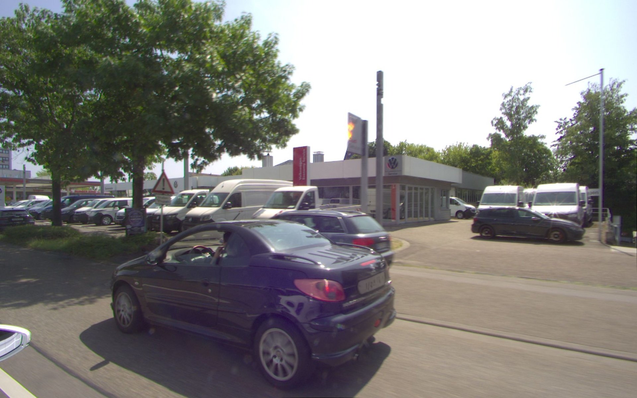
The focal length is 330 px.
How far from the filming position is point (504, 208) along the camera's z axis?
1773cm

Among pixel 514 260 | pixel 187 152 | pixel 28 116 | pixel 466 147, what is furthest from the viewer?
pixel 466 147

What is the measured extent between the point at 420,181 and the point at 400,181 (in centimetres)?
278

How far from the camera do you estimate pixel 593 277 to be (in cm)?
758

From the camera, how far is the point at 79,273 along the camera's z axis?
26.2 ft

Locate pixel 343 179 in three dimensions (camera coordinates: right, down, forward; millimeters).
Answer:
(1730, -1777, 23215)

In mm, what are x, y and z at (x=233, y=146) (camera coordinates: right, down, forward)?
(-2400, -1580, 9172)

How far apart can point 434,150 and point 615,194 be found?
102ft

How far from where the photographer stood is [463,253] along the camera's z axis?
442 inches

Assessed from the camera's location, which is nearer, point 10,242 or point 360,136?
point 360,136

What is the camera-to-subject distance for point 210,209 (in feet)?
49.8

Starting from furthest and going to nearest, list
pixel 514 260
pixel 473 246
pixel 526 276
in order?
1. pixel 473 246
2. pixel 514 260
3. pixel 526 276

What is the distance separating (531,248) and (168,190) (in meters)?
13.3

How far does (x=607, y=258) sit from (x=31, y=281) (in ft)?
50.3

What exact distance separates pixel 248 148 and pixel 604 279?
9.37m

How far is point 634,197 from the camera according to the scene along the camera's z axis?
4305 centimetres

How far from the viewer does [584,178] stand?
4068 cm

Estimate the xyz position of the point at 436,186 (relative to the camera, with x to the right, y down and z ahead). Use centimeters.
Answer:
(889, -134, 2475)

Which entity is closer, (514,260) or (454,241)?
(514,260)

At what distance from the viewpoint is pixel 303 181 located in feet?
59.2

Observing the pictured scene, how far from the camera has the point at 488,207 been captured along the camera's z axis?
18.3 meters

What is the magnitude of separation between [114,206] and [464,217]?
28.7m

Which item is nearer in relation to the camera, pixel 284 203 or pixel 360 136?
pixel 360 136
